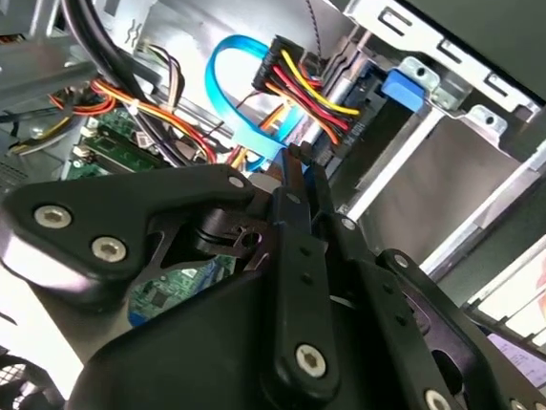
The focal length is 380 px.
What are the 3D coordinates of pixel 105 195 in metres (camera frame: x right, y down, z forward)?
(-0.037, -0.002, 0.082)

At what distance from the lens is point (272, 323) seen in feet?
0.232

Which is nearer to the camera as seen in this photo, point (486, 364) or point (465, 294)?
point (486, 364)

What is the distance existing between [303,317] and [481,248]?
124 millimetres

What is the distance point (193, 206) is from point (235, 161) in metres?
0.169

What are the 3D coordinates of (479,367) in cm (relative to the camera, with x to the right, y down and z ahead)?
(4.9, 3.8, 8.9)

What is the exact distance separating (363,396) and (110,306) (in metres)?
0.051

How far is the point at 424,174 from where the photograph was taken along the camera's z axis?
272 millimetres

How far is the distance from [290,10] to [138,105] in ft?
0.457

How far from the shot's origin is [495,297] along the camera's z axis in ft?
1.270

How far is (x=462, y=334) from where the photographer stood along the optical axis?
9.7 cm

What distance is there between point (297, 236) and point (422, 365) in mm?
41

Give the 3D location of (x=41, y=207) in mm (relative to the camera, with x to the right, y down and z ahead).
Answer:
(-44, 1, 71)

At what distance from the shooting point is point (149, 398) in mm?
54

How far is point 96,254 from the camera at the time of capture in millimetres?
67

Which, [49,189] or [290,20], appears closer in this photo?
[49,189]

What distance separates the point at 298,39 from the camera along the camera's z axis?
288 millimetres

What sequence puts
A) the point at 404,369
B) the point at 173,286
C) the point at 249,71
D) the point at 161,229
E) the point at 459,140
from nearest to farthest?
the point at 404,369, the point at 161,229, the point at 459,140, the point at 249,71, the point at 173,286

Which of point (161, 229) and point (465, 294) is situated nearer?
point (161, 229)

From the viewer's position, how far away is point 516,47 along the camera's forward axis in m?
0.127

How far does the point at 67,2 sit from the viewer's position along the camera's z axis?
0.174m

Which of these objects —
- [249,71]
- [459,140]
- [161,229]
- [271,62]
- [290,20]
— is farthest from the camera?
[249,71]
